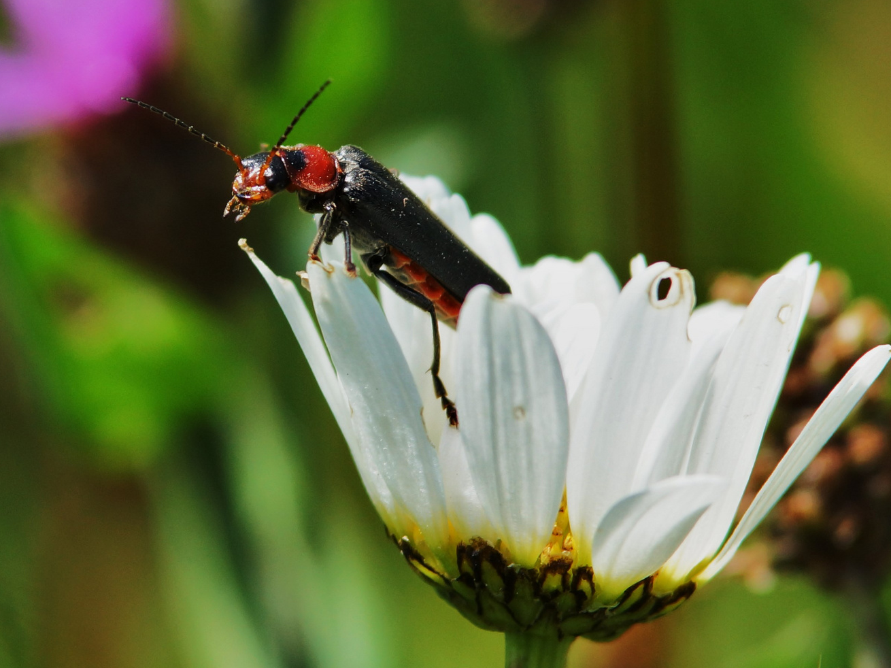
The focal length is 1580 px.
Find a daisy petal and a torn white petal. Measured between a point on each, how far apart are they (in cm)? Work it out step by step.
Daisy petal: pixel (742, 405), depth ≈ 5.2 cm
Torn white petal: pixel (381, 398), depth ≈ 5.2 cm
Difference in the image plane ≈ 1.2 cm
Depth difference = 5.2 − 5.2 = 0.0 cm
Total distance = √(difference in the image plane² + depth difference²) = √(1.2² + 0.0²) = 1.2 cm
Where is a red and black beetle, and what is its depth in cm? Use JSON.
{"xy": [366, 223], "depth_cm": 6.7}
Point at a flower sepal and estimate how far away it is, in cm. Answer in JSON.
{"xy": [540, 593], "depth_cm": 5.3}
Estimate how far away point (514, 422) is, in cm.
5.1
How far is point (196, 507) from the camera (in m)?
0.10
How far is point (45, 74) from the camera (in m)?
0.10
